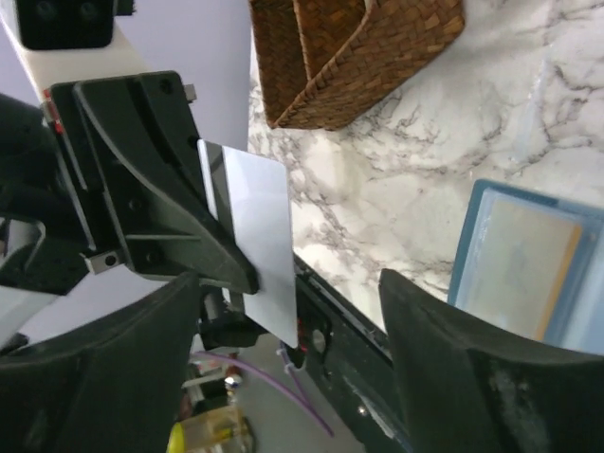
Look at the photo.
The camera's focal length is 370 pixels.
> Looking at this photo, what's the depth of the point at (210, 427)?
About 33.9 in
> What's the distance from my viewpoint to the point at (221, 303)?
About 18.8 in
> How far from the camera would you say the point at (350, 153) is?
About 15.8 in
